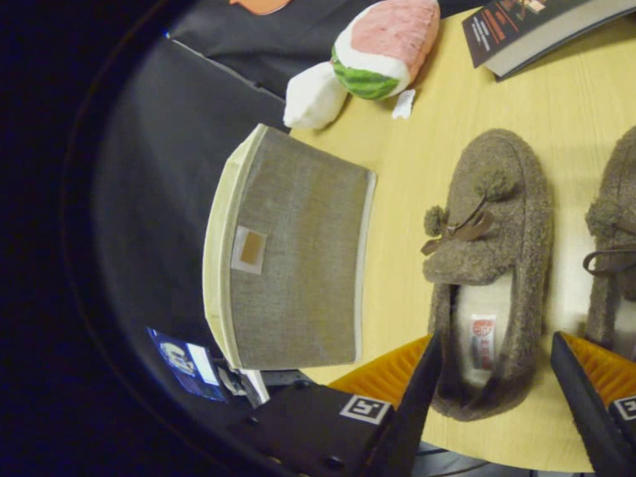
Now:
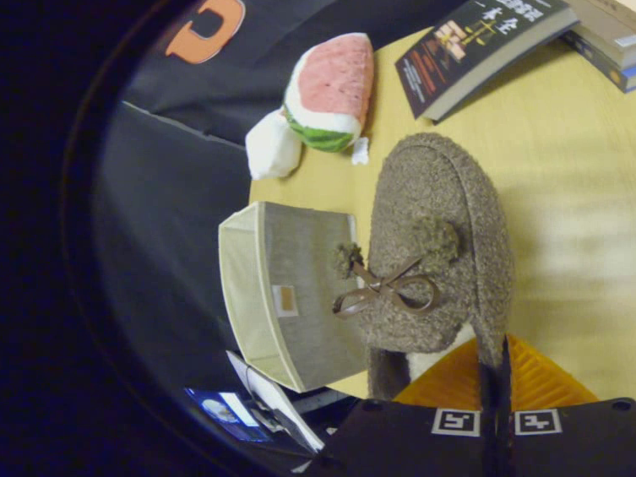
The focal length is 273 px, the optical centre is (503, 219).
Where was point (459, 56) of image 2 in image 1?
[537, 9]
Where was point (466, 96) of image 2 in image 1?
[540, 54]
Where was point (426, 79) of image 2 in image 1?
[495, 31]
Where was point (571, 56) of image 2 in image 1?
out of view
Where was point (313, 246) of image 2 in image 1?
[310, 195]
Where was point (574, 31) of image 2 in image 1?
out of view
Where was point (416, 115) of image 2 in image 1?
[477, 63]
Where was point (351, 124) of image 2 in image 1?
[400, 70]
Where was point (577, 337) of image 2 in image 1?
hidden
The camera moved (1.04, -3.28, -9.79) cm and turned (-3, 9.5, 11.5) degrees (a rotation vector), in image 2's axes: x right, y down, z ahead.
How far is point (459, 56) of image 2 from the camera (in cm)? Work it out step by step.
In image 1: (537, 9)
Lens distortion: too large to triangulate
Depth ≈ 29.1 cm
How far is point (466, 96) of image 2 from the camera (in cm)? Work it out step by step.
In image 1: (540, 54)
Lens distortion: too large to triangulate
Depth ≈ 33.1 cm
